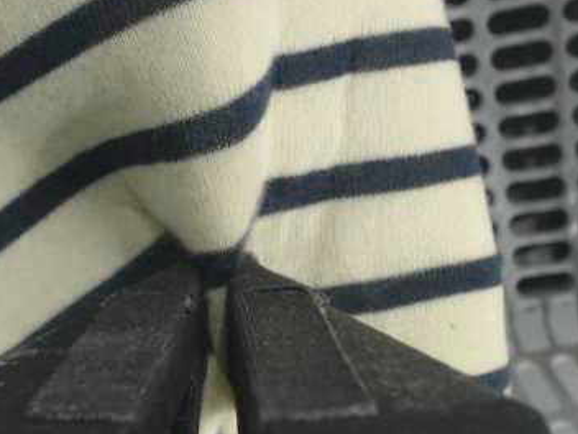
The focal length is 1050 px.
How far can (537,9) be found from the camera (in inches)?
16.82

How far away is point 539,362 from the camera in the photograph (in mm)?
454

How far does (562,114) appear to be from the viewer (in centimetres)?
43.7

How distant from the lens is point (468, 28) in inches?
16.97

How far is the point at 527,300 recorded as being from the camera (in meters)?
0.476

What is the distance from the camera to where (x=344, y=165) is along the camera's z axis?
0.175 meters

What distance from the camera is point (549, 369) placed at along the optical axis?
0.449 meters

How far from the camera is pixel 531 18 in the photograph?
42.8 centimetres

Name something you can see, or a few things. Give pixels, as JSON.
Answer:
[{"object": "slipper", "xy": [143, 63]}]
